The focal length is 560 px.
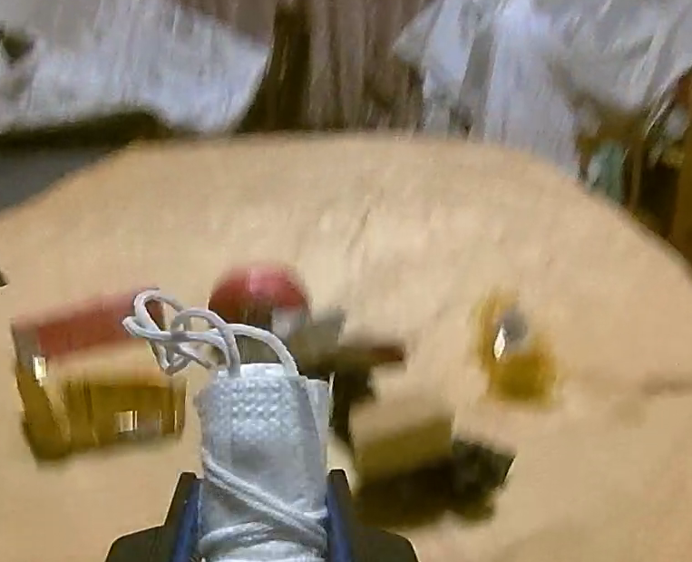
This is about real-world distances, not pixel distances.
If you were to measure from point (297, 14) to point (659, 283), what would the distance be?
81.19 inches

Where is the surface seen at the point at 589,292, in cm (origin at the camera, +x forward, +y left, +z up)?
(52.8, -24.9, -0.6)

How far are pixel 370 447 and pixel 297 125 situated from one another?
2284 mm

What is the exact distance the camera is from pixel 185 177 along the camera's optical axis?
103.3 centimetres

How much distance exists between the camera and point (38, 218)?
31.86 inches

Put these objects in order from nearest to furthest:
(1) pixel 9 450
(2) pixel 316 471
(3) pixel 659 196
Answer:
1. (2) pixel 316 471
2. (1) pixel 9 450
3. (3) pixel 659 196

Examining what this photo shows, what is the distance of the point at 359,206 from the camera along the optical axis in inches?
31.79

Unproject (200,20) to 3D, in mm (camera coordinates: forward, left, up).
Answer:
(2319, 625, 1226)

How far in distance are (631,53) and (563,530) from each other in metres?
1.889

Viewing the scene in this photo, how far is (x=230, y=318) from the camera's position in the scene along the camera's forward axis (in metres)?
0.386

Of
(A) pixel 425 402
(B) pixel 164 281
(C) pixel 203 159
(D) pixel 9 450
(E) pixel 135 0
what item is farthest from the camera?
(E) pixel 135 0

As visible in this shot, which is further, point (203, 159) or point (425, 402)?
point (203, 159)

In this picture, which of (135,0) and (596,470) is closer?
(596,470)

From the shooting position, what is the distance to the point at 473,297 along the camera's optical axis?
20.06 inches

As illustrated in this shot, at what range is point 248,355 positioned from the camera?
0.466 feet

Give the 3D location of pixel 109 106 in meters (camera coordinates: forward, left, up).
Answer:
(1.755, 0.801, 0.632)

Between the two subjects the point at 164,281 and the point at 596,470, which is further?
the point at 164,281

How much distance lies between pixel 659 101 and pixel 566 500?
1.820m

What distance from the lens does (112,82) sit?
1.892 metres

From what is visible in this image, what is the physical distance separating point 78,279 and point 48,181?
68.1 centimetres

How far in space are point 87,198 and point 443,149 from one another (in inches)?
30.11

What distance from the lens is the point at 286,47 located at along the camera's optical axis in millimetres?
2183

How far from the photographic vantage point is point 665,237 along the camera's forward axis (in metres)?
1.602
